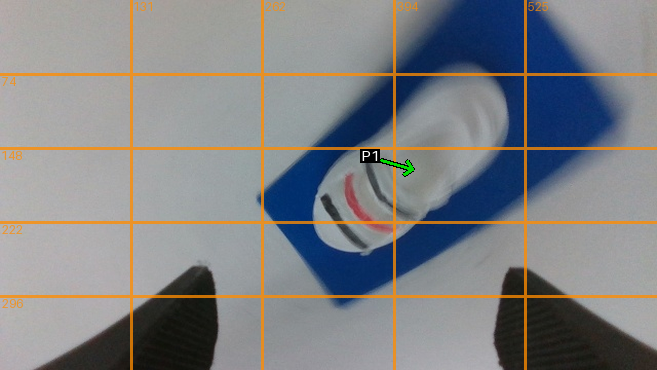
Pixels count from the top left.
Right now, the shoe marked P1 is 5 in from the gripper tips.
